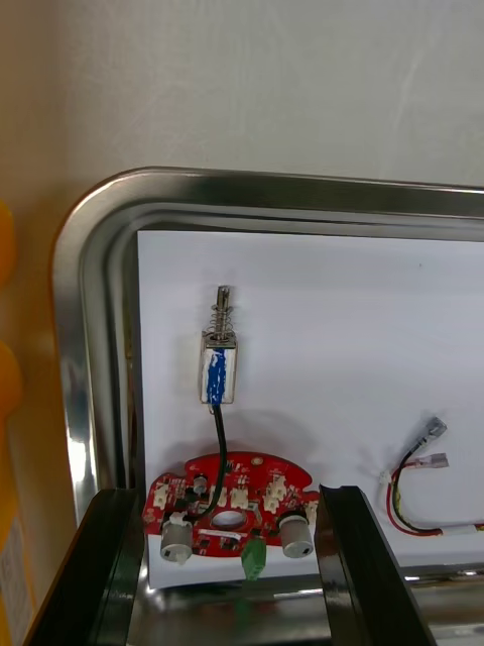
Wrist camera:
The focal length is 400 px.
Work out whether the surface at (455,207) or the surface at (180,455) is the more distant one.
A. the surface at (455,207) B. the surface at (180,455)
B
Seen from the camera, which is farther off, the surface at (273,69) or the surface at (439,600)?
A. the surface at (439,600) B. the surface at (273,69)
A
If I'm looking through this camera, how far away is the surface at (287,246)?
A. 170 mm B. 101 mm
A
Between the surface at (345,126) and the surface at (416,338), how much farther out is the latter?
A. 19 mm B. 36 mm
B
